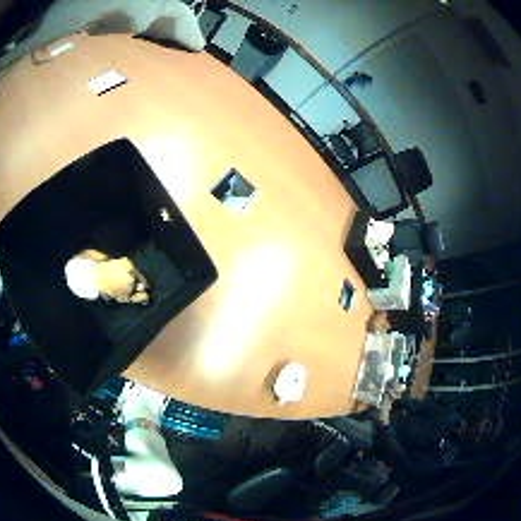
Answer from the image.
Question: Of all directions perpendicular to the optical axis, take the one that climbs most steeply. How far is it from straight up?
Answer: 57°

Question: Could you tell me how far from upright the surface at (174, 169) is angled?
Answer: 90°

